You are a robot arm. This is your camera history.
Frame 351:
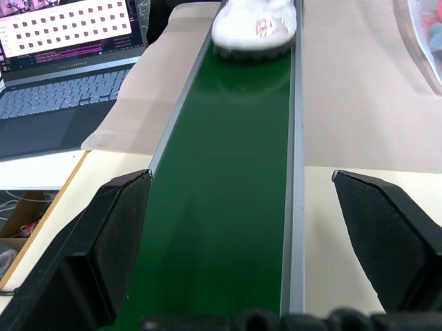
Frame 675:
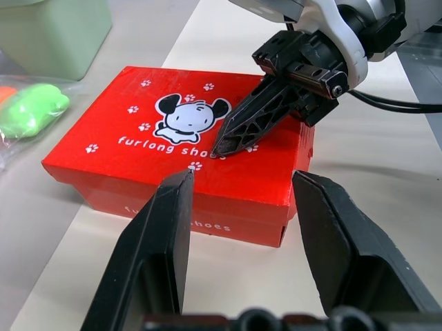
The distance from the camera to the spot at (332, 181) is 0.08 m.
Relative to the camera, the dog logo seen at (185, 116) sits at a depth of 0.25 m.
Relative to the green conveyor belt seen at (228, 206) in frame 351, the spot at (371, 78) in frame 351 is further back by 0.17 m.
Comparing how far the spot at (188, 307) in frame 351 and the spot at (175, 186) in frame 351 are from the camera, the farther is the spot at (175, 186) in frame 351.
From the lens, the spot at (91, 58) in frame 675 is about 0.47 m away.
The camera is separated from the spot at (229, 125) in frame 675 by 0.20 m.
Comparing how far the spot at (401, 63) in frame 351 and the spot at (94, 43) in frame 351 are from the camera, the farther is the spot at (94, 43) in frame 351.
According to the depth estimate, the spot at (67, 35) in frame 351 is 0.55 m from the camera.
